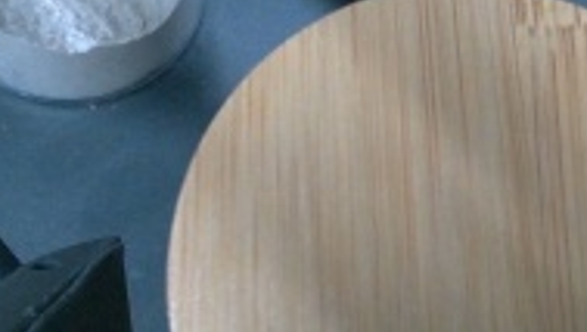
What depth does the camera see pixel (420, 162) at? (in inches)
2.8 in.
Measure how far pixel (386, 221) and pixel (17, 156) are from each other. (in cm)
11.8 cm.
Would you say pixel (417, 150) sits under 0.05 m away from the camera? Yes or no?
No.
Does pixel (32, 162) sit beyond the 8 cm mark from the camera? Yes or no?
Yes.
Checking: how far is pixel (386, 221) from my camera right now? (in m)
0.070 m.
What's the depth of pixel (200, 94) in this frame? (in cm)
16.9 cm.
